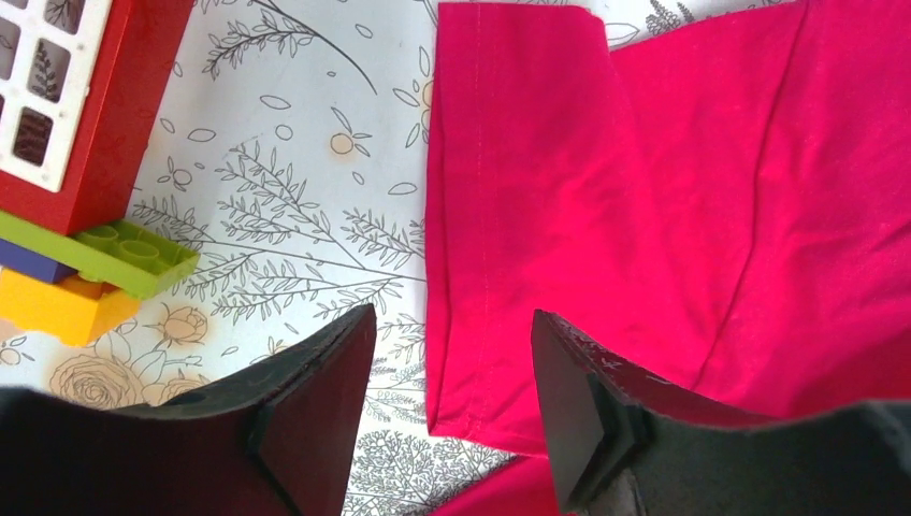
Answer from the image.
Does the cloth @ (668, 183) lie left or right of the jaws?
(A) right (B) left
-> A
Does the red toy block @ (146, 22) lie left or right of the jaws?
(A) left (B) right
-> A
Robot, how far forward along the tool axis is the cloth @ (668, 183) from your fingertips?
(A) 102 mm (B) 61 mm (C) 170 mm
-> B
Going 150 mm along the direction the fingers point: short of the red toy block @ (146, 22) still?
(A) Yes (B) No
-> B
